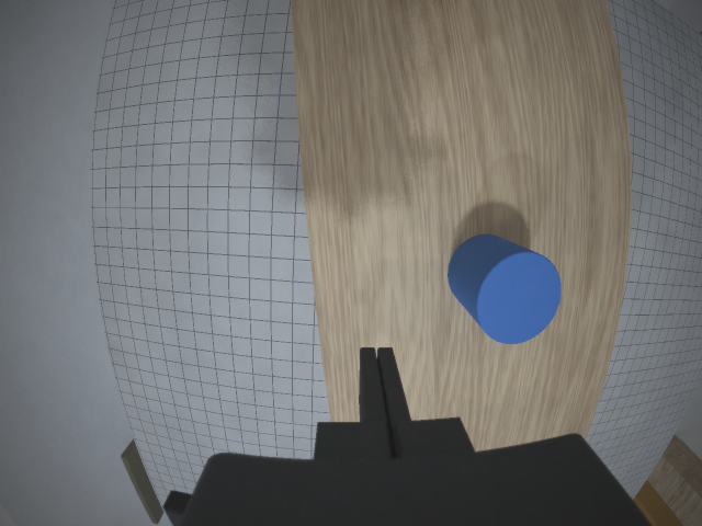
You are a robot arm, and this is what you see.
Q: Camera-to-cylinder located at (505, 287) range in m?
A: 0.183m.
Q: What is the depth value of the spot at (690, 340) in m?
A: 0.270m.
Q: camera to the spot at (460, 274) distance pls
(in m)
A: 0.220m.
